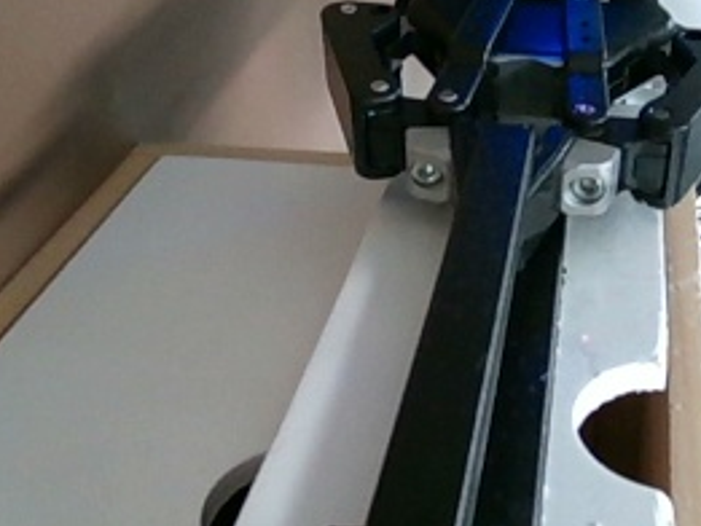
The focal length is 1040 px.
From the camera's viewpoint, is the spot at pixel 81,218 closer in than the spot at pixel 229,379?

No.

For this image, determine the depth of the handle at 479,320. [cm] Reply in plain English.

Roughly 17.9 centimetres from the viewpoint.

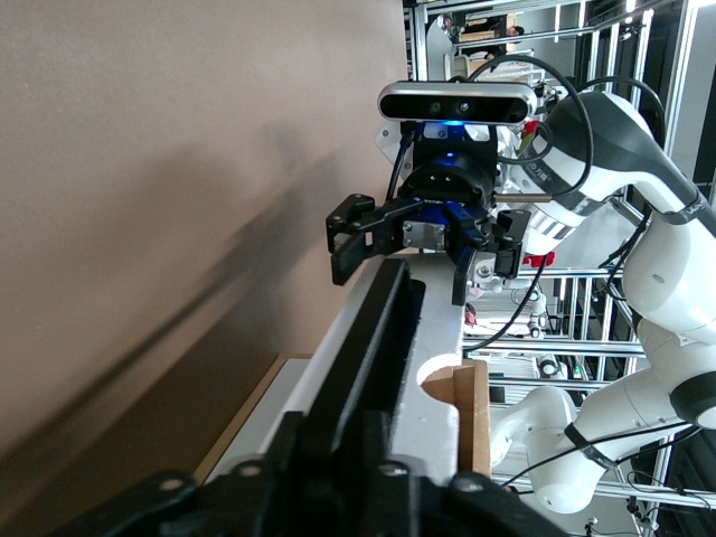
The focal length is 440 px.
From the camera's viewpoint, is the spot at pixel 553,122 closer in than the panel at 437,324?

No.

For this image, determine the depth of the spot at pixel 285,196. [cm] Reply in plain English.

Roughly 47.2 centimetres from the viewpoint.

